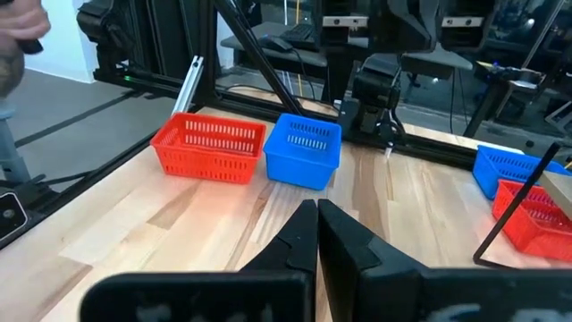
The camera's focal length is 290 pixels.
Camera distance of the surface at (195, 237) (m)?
around 0.342 metres
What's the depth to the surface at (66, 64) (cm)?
around 243.9 centimetres
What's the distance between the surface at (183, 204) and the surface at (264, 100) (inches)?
around 14.3 inches
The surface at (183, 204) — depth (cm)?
around 38.4 centimetres
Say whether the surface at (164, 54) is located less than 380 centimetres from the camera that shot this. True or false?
true
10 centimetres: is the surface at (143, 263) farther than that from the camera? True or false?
true
